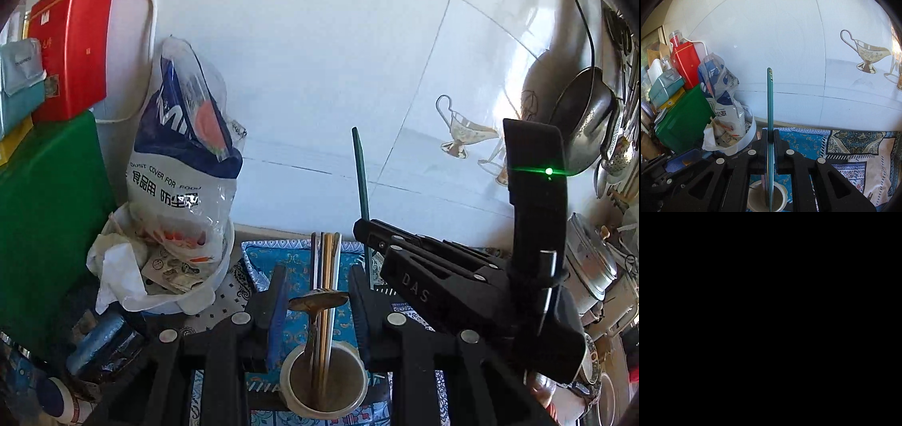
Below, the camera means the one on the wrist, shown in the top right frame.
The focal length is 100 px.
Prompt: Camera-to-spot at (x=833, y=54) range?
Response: 14.4 cm

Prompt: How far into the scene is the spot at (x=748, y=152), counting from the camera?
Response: 7.6 cm

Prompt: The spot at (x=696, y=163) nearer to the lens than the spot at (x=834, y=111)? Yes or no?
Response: yes

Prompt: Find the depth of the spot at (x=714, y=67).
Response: 19.0 cm

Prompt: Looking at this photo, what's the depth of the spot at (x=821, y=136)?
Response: 29.6 cm

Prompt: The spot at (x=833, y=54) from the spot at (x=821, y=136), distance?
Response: 25.6 cm

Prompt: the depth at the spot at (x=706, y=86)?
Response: 18.4 cm

